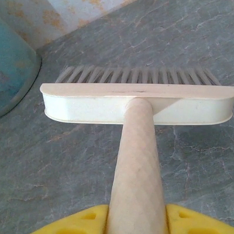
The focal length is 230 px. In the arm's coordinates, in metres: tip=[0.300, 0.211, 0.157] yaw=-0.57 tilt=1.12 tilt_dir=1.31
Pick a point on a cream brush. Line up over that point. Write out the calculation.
Cream brush: at (139, 103)
Where the gripper would land: (139, 216)
Gap right in the image: about -0.014 m
Gap up in the image: about 0.081 m
Image right, in the arm's axes = (cos(yaw), sin(yaw)) = (cos(-0.57), sin(-0.57)) = (0.842, -0.540)
Image up, in the arm's axes = (-sin(yaw), cos(yaw)) = (0.540, 0.842)
Move = gap right * image right + gap up * image up = -0.014 * (0.842, -0.540) + 0.081 * (0.540, 0.842) = (0.032, 0.076) m
Target = tip + move = (0.300, 0.211) + (0.032, 0.076) = (0.332, 0.287) m
Length of the move = sqrt(0.032^2 + 0.076^2) = 0.082 m
Lined up before moving (within 0.02 m)? 0.082 >= 0.02, so no
